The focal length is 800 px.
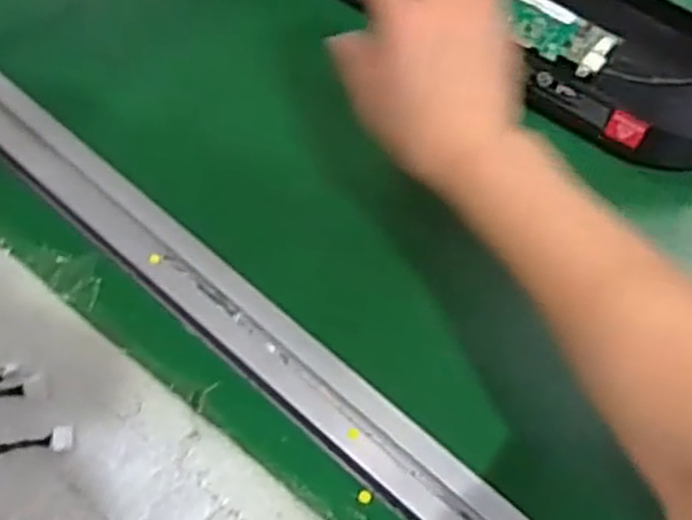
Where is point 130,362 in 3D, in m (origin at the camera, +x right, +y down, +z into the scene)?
(-0.126, 0.061, 0.452)

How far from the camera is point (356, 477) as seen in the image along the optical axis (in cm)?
43.3

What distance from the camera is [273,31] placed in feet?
2.048

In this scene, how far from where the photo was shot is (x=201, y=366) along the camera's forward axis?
0.455m

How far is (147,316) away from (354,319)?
0.184m

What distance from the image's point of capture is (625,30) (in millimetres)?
646

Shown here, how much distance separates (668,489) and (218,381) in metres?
0.239

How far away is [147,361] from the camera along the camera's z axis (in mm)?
452

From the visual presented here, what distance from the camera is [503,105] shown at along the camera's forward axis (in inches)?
17.26

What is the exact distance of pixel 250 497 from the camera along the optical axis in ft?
1.351

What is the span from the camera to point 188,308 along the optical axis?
1.587 feet

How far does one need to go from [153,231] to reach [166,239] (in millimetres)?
10

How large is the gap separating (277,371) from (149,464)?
9.4 cm

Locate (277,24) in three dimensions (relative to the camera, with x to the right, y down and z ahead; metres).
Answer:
(-0.054, -0.174, 0.625)

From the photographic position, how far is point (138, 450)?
421 mm

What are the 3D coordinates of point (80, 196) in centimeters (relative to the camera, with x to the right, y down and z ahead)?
(-17.7, -4.1, 52.5)

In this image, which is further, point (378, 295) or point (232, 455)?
point (378, 295)

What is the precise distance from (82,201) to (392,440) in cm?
25.6

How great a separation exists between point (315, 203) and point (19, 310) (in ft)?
0.737
